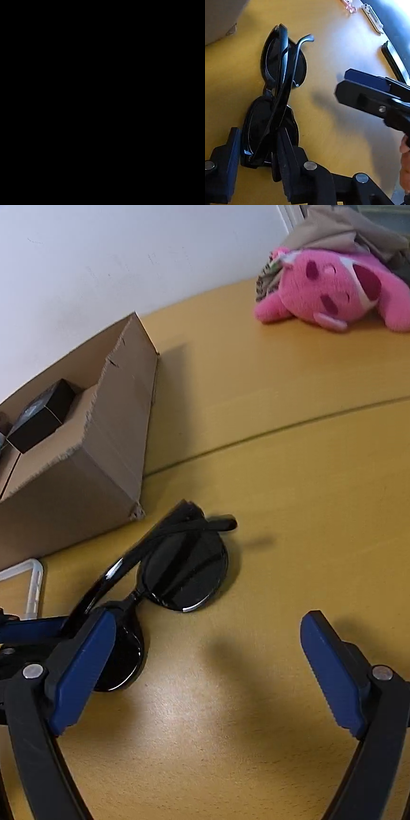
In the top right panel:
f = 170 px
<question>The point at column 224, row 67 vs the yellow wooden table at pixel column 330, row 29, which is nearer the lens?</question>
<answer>The point at column 224, row 67</answer>
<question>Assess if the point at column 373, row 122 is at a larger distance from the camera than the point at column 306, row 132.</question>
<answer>Yes</answer>
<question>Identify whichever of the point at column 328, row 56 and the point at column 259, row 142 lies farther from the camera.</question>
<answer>The point at column 328, row 56</answer>
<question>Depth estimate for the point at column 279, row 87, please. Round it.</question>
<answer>Approx. 13 cm</answer>
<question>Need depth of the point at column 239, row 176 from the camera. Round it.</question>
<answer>Approx. 11 cm</answer>
